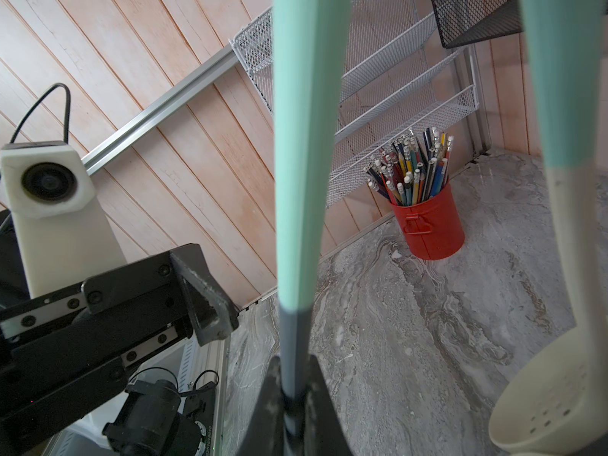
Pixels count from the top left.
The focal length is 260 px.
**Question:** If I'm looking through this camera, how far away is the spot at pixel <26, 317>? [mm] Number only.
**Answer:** 125

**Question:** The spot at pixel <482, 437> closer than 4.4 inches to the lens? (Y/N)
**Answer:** N

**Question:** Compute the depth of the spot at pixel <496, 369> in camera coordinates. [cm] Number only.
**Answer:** 29.8

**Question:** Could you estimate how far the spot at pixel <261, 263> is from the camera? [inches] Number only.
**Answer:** 25.2

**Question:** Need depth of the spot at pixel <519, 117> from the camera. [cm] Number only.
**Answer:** 49.9

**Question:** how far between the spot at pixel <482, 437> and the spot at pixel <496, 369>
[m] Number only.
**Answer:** 0.069

